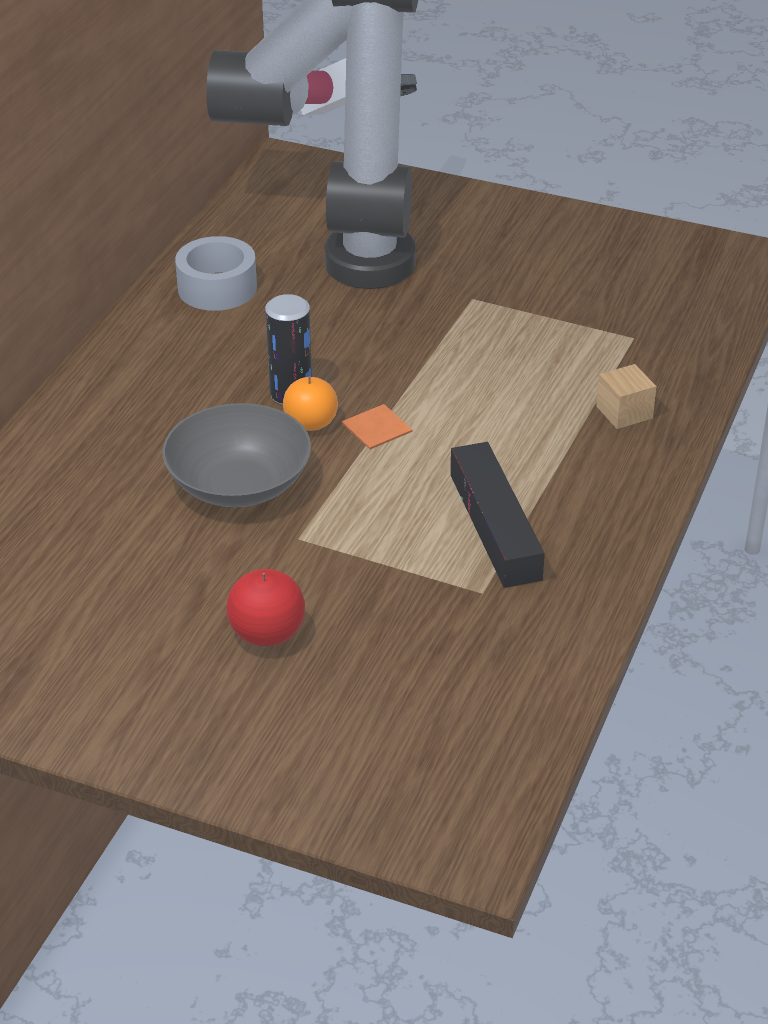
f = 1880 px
The actual distance between the box seen at (x=497, y=515) and the spot at pixel (x=322, y=120) is close to 276 cm.
Checking the spot at pixel (x=390, y=221) against the box seen at (x=497, y=515), the farther from the camera turns out to be the spot at pixel (x=390, y=221).
From where the picture was taken, the block seen at (x=626, y=396) is about 225 cm away.
Comparing the spot at pixel (x=322, y=120) and the bowl seen at (x=237, y=453), the smaller distance from the camera belongs to the bowl seen at (x=237, y=453).
In camera coordinates, the spot at pixel (x=732, y=458) has a depth of 364 cm.
